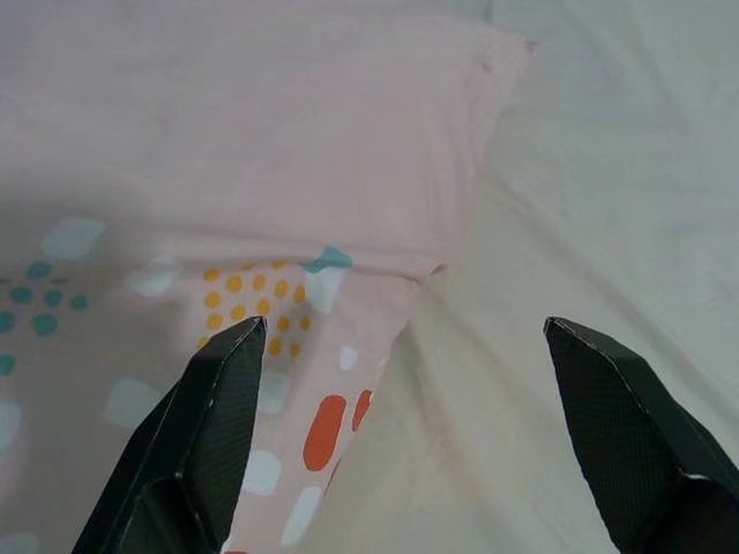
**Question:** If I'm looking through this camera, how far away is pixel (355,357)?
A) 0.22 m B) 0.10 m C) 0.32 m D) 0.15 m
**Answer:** A

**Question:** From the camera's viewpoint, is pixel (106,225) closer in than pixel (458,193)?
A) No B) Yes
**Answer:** B

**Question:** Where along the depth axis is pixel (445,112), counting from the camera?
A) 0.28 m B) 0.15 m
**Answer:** A

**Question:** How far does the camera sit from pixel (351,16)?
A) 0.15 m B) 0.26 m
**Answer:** B

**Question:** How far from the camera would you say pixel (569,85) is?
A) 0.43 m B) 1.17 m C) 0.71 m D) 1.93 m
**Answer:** A

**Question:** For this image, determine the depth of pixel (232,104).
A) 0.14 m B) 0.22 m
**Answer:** B

